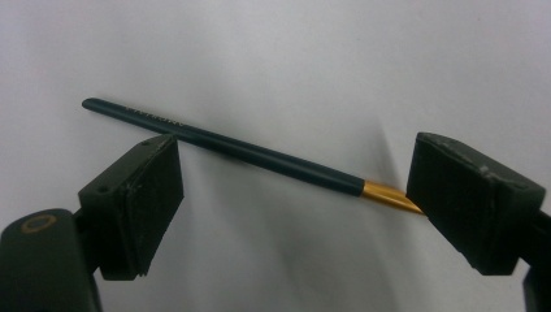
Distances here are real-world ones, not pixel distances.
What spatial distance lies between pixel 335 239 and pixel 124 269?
0.255 ft

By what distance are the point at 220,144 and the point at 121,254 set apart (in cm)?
5.3

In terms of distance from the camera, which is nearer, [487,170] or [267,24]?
[487,170]

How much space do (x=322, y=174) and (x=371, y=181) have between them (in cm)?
2.2

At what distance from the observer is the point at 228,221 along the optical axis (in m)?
0.113

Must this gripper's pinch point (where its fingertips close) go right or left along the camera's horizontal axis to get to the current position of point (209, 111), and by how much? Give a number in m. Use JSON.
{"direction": "left", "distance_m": 0.035}

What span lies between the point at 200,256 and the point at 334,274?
0.180 ft

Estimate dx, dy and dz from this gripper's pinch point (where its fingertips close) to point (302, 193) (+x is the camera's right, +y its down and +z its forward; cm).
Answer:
(0.2, 0.8, 0.1)

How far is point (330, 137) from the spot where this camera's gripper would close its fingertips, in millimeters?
19

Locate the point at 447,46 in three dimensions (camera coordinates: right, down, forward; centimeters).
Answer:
(6.9, -4.4, 11.2)

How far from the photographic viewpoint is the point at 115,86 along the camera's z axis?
11.0cm

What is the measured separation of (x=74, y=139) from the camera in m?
0.110

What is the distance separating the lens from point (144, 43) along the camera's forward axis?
109 mm

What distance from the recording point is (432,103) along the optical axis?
0.113 m

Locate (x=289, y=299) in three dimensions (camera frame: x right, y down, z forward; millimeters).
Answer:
(6, 59, 115)

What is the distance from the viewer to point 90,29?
108mm

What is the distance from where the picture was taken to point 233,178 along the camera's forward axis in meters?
0.112

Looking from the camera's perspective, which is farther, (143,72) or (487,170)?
(143,72)

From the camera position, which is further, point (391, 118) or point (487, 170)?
point (391, 118)

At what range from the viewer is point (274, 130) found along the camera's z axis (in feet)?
0.369

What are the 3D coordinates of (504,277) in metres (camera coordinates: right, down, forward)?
(0.096, 0.051, 0.118)

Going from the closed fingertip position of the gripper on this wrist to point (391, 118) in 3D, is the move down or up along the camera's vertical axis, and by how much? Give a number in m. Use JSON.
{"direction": "up", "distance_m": 0.021}

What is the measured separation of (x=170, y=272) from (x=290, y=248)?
4.9 centimetres

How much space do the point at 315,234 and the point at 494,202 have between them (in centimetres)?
6.4

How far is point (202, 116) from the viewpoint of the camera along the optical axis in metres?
0.111
